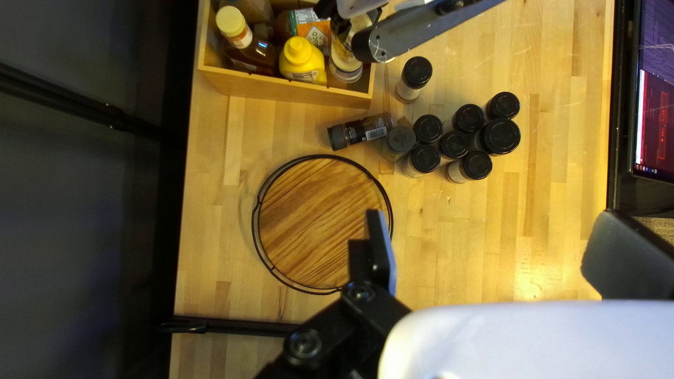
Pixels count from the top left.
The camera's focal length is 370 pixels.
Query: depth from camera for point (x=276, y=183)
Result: about 64.9 cm
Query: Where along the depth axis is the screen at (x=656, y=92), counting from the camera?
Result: about 67.8 cm
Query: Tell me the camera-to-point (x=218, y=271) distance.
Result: about 67.3 cm
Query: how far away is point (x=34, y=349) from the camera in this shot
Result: about 54.9 cm
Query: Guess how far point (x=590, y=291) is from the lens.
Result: about 66.0 cm
